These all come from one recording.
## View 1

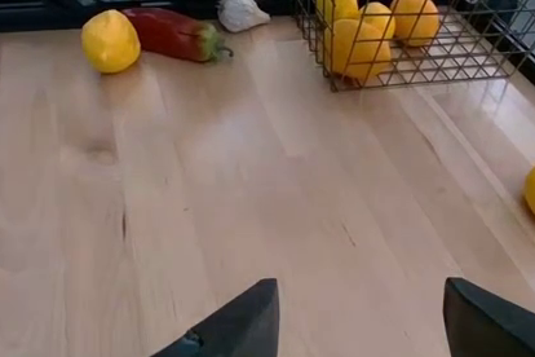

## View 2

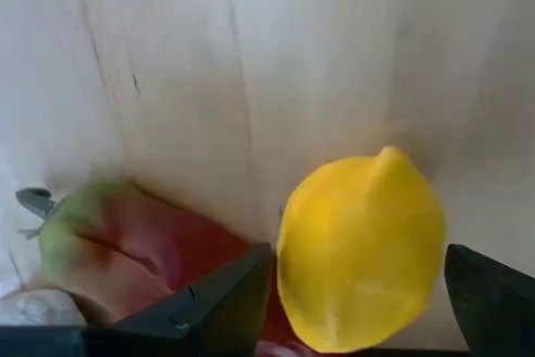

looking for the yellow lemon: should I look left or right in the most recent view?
Right
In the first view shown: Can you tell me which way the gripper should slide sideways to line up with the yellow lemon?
Left
